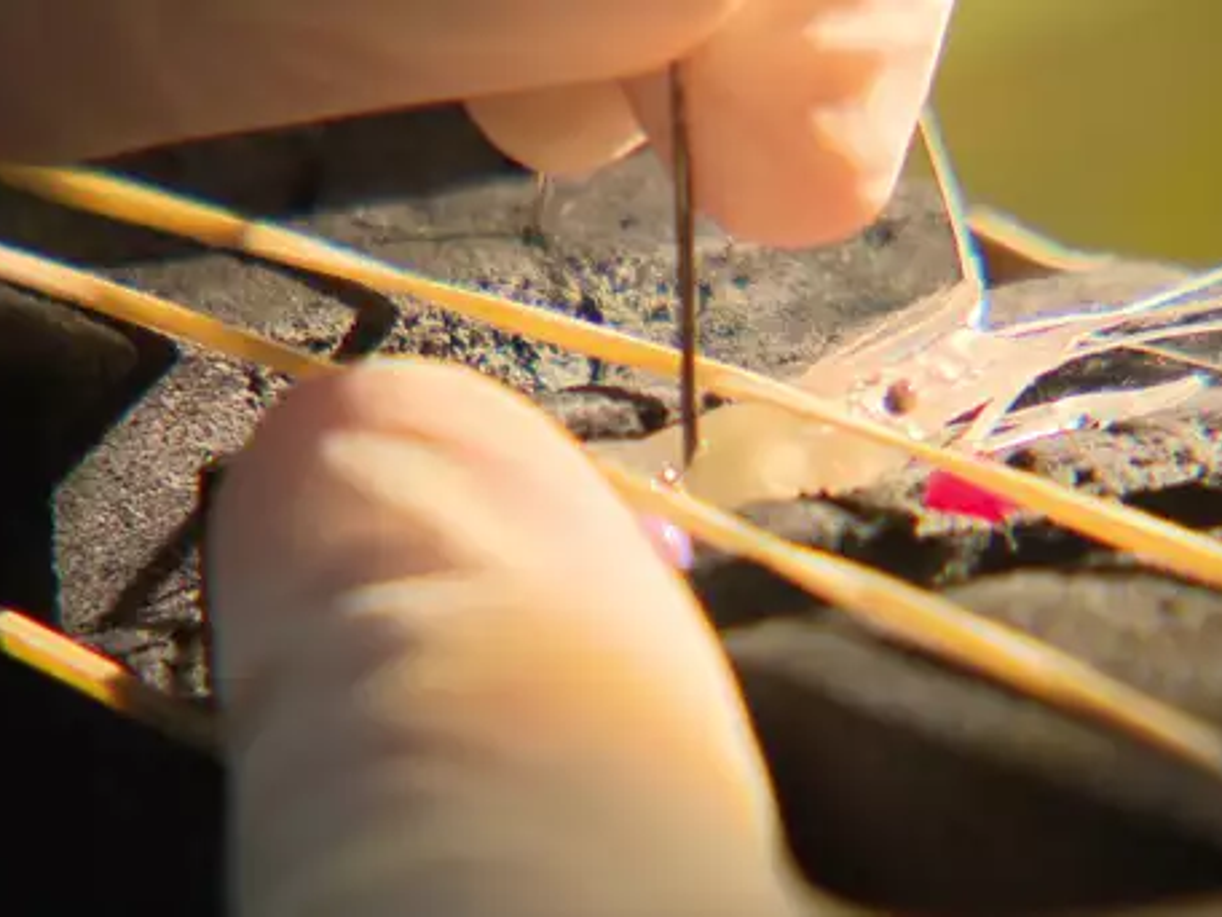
Q1. depth from camera for the pink bead at column 966, row 500
A: 4.3 centimetres
B: 27.8 centimetres
C: 8.0 centimetres
D: 15.0 centimetres
A1. C

